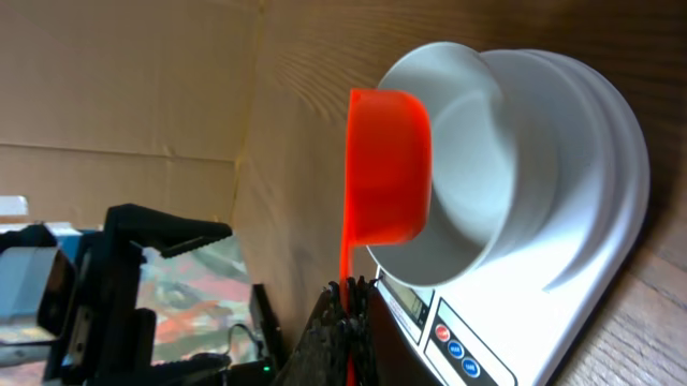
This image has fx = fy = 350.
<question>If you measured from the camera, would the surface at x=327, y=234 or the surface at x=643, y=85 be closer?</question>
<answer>the surface at x=643, y=85</answer>
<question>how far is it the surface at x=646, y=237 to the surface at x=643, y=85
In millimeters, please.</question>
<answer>70 millimeters</answer>
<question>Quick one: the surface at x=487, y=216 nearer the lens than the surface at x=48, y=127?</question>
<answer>yes</answer>
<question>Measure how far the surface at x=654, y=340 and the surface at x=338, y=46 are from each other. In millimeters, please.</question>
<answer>410 millimeters</answer>
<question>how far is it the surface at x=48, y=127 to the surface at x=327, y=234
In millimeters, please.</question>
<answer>738 millimeters</answer>
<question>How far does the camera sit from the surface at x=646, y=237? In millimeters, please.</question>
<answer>156 millimeters</answer>
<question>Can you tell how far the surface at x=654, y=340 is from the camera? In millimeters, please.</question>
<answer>153 millimeters</answer>
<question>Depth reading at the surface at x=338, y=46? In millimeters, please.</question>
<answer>445 millimeters</answer>
